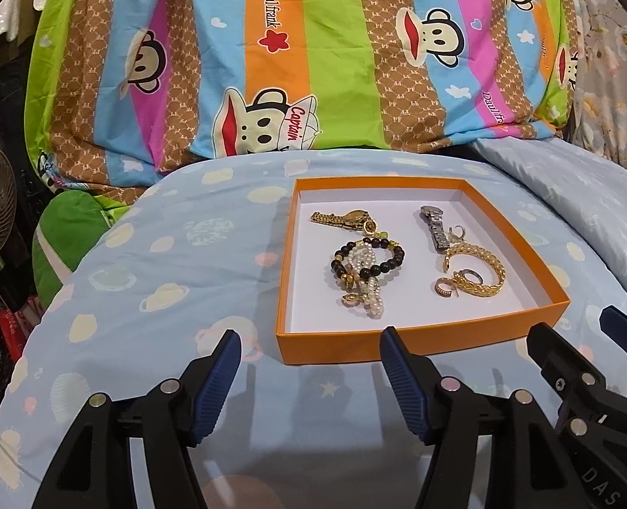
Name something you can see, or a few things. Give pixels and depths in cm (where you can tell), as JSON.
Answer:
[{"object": "gold chain bracelet", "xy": [478, 270]}, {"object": "orange box", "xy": [418, 342], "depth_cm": 13.8}, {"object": "blue sheet", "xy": [155, 262], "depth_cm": 23.6}, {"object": "black bead bracelet", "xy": [375, 272]}, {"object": "pearl bracelet", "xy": [369, 301]}, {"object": "colourful monkey-print pillow", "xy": [290, 65], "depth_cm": 46.9}]

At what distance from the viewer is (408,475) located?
9.3 centimetres

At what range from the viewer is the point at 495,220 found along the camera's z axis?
0.760 ft

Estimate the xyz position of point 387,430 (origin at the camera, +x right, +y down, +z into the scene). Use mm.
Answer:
(39, 91, 114)

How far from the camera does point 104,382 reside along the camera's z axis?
0.13 metres

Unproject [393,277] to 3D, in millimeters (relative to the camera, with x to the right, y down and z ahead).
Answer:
(62, 18, 205)

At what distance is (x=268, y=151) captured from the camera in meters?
0.49

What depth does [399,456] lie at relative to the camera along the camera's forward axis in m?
0.10

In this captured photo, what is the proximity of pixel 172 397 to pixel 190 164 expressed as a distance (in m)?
0.55

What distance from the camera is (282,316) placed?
0.15 m

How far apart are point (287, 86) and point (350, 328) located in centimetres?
50.7

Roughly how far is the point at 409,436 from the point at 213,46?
673 millimetres

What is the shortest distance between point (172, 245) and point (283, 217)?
123 millimetres

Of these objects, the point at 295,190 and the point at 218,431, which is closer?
the point at 218,431

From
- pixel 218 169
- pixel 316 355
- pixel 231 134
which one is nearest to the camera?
pixel 316 355

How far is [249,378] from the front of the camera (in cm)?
14.4

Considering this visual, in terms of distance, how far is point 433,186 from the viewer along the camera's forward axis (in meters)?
0.30

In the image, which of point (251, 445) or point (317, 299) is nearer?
point (251, 445)
